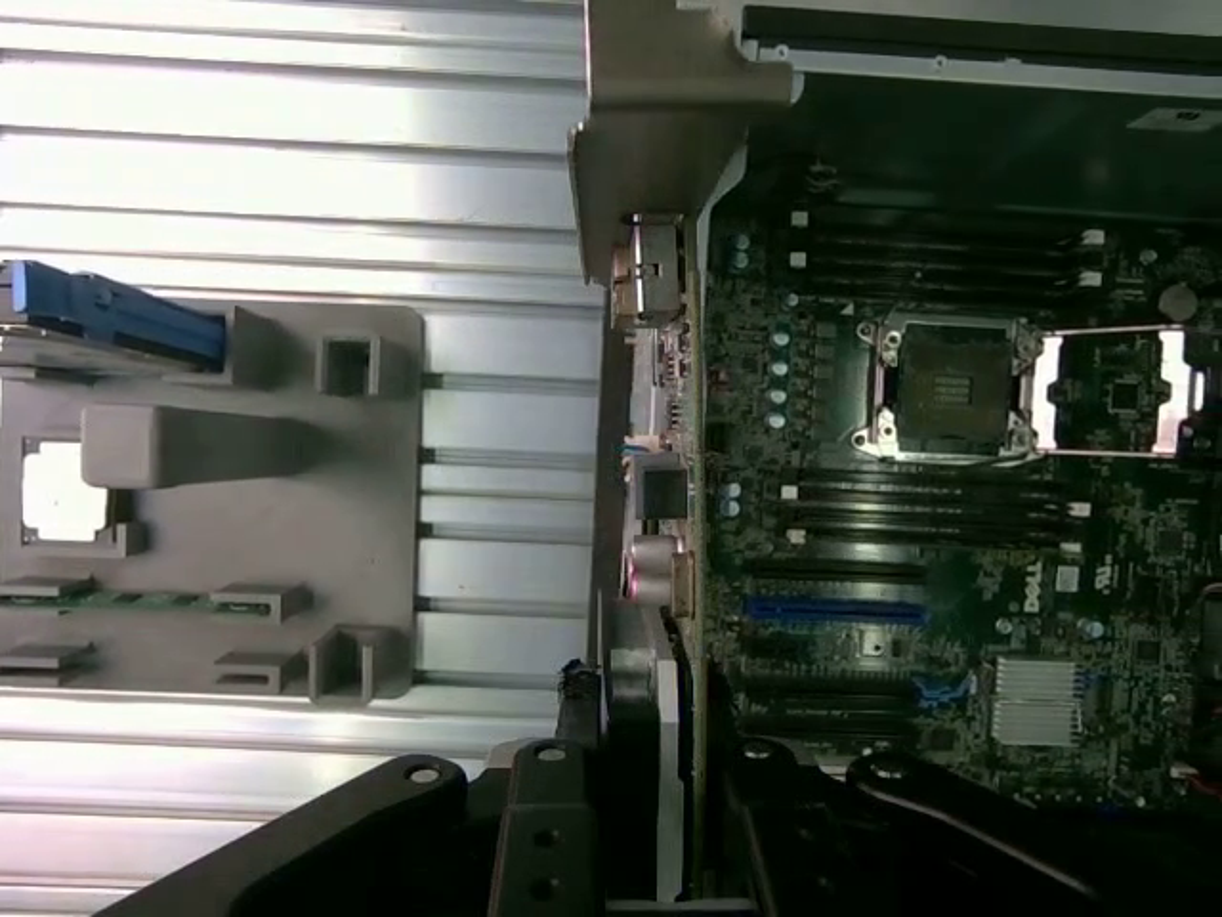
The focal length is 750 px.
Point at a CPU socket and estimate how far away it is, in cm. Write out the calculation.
Pixel: (948, 390)
Edge pixels: (867, 385), (1029, 394)
Size in pixels = √((1029 - 867)² + (394 - 385)²) = 162 px
True size ≈ 8.2 cm
Depth = focal length · true size / size in pixels = 750 · 8.2 / 162 = 38.0 cm
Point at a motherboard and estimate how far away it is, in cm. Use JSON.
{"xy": [965, 430], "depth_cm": 38.1}
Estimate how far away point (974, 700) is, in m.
0.385
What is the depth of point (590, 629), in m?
0.391
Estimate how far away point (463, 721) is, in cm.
39.9
